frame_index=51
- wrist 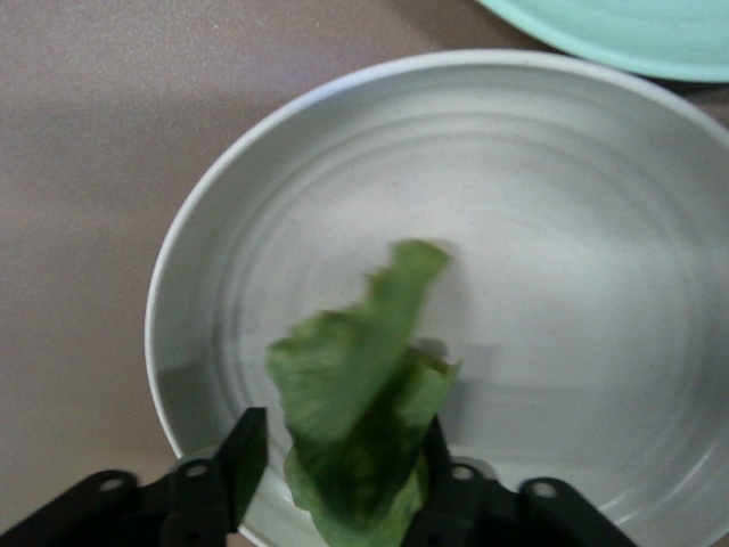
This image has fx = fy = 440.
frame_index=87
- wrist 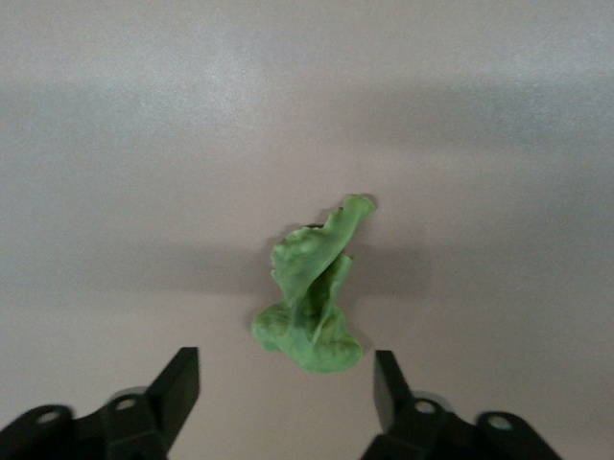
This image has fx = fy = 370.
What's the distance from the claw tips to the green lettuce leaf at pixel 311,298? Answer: The straight-line distance between the gripper tips and the green lettuce leaf at pixel 311,298 is 2.6 inches.
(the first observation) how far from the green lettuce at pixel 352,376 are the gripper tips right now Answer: The gap from the gripper tips to the green lettuce at pixel 352,376 is around 2.1 inches.
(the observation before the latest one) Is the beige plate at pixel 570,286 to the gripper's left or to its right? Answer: With the gripper as reference, the beige plate at pixel 570,286 sits to the right.
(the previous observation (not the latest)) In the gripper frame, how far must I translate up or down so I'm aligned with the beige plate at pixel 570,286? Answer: The tool-frame vertical offset from the gripper line to the beige plate at pixel 570,286 comes out to 2.4 inches up.
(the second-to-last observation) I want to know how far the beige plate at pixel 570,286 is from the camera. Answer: The beige plate at pixel 570,286 sits 5.4 inches from the camera.
